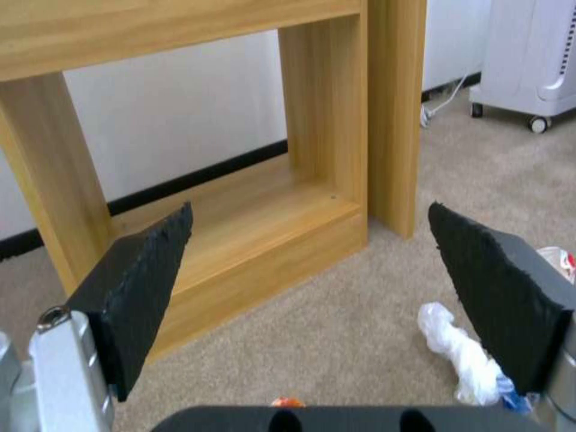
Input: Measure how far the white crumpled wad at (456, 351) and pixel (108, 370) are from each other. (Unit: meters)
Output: 0.464 meters.
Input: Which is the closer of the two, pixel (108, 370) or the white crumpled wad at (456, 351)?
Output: Pixel (108, 370).
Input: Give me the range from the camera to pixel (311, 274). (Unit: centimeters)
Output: 64.5 centimeters.
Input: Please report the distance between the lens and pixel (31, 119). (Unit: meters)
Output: 0.419 meters.
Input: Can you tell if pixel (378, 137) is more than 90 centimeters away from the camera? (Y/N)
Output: N.
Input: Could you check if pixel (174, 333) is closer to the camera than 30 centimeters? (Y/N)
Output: N.
